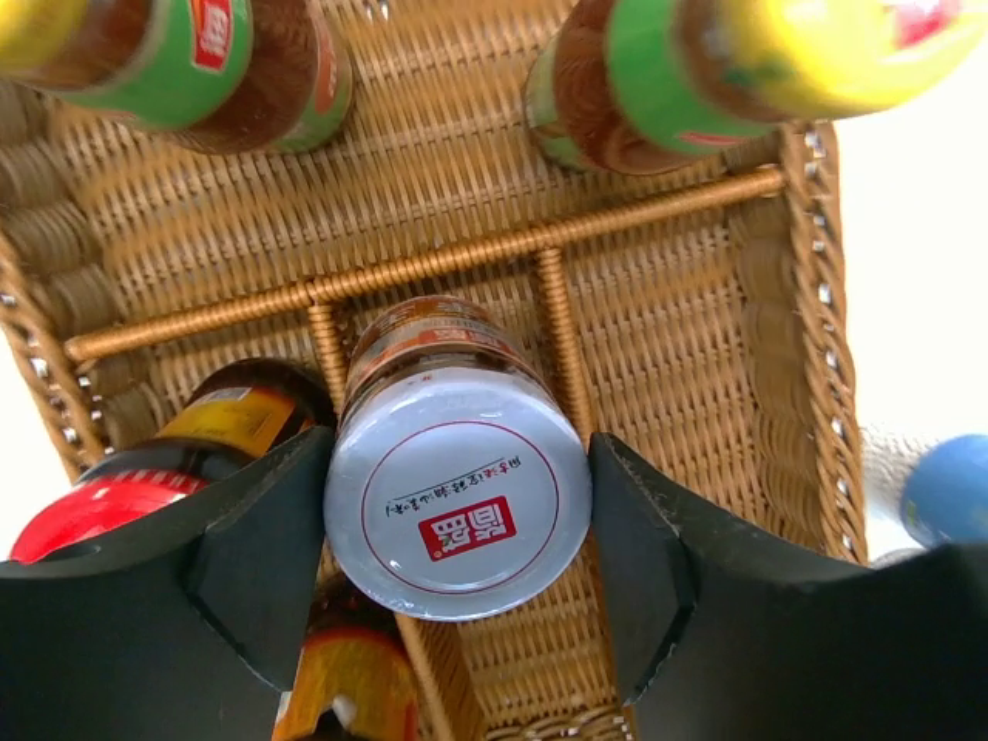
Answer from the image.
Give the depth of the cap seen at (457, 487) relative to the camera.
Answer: 129mm
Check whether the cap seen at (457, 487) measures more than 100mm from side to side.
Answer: no
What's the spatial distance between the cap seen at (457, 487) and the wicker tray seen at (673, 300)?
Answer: 180mm
